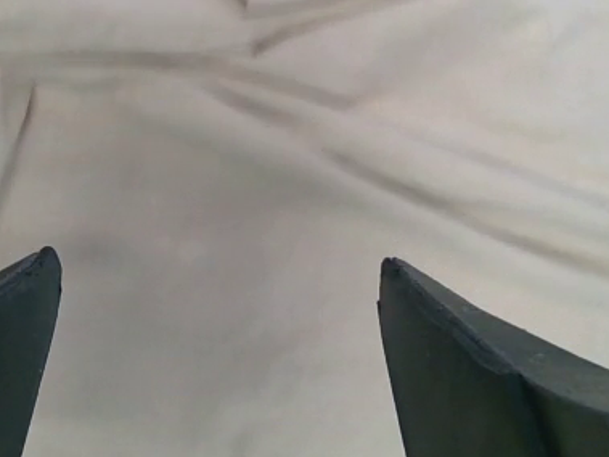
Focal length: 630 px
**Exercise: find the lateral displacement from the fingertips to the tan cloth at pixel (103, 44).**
Left 0.048 meters.

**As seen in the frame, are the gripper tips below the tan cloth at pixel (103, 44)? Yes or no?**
Yes.

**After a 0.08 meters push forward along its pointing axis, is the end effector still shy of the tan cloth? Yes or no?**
Yes.

